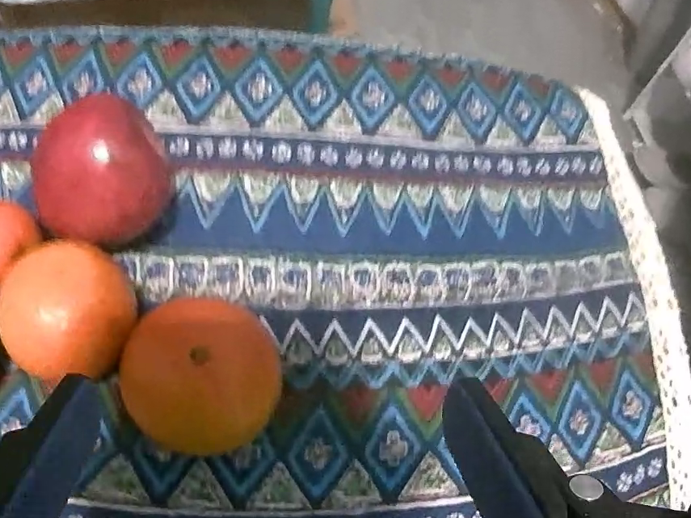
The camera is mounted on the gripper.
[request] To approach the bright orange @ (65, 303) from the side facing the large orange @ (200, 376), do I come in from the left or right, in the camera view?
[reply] right
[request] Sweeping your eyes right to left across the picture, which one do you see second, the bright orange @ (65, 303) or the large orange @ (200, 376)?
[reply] the bright orange
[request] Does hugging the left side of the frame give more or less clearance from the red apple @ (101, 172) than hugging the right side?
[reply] less
